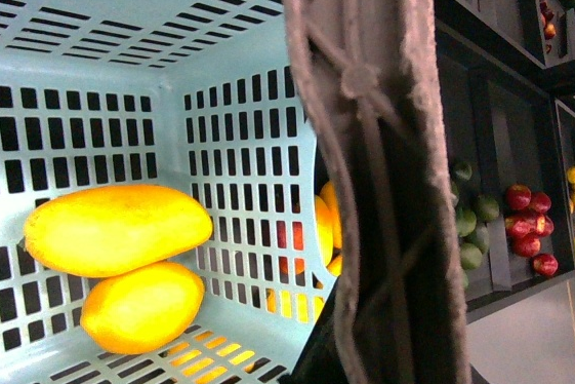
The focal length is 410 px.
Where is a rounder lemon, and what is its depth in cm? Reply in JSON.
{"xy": [141, 305], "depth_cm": 27.7}
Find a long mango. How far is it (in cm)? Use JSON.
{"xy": [118, 230], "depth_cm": 26.1}
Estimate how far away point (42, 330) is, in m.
0.286
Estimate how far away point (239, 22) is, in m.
0.242
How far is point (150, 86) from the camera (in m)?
0.329
